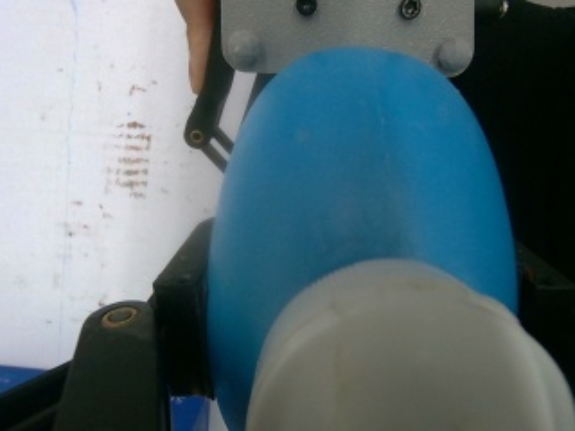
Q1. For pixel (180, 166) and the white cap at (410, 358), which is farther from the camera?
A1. pixel (180, 166)

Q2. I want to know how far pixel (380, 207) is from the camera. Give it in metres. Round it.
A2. 0.07

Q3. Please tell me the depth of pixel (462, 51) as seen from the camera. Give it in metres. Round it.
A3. 0.09

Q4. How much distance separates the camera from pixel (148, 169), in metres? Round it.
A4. 0.38

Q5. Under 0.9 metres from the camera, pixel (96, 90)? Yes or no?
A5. Yes

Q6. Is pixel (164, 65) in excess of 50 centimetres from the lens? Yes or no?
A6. No

